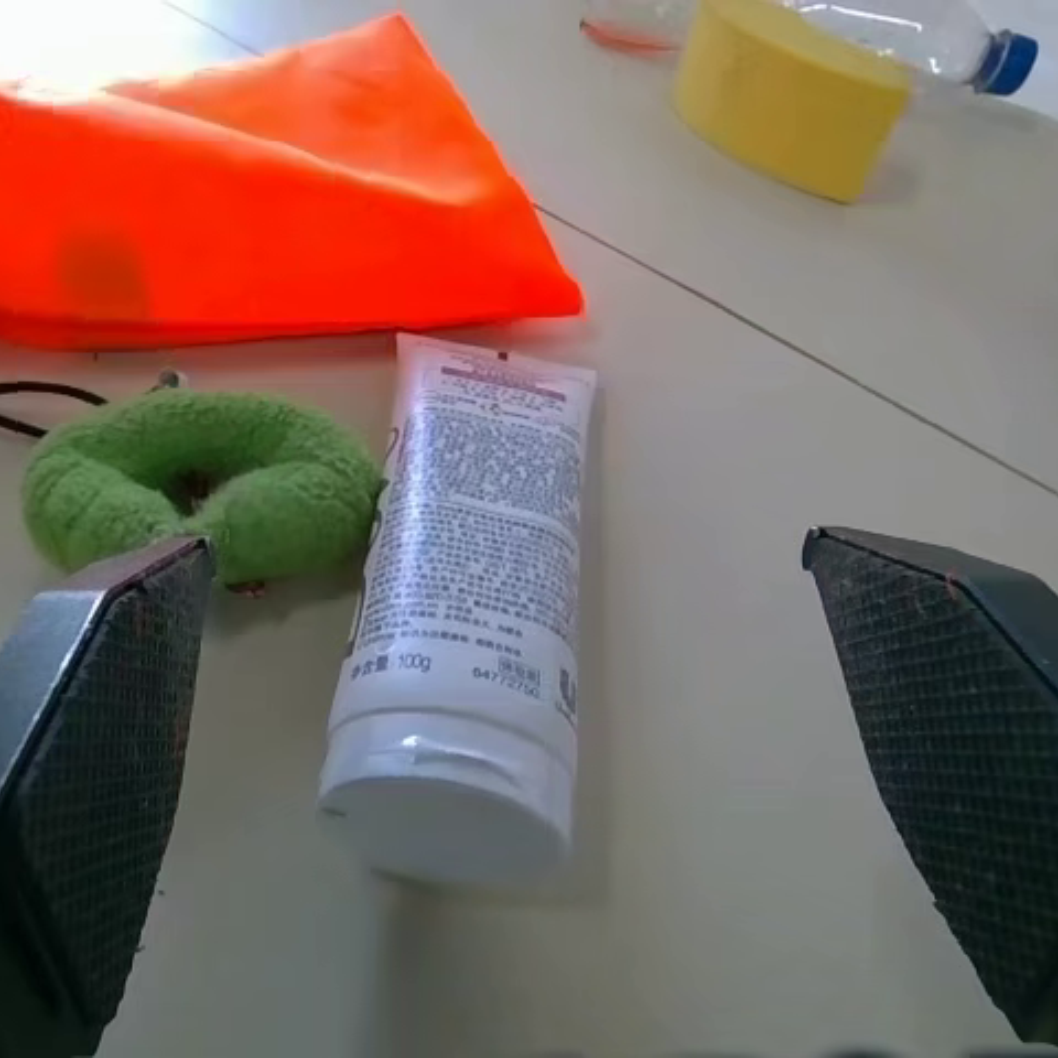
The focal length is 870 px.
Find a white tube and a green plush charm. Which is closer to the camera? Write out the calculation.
White tube: pixel (452, 726), depth ≈ 13.2 cm
Green plush charm: pixel (281, 486), depth ≈ 17.3 cm
Compare the depths: 13.2 < 17.3
Closer to the camera: white tube
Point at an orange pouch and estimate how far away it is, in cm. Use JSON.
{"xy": [311, 188], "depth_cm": 23.5}
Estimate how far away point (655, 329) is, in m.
0.29
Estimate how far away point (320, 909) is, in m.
0.15
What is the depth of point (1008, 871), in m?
0.07
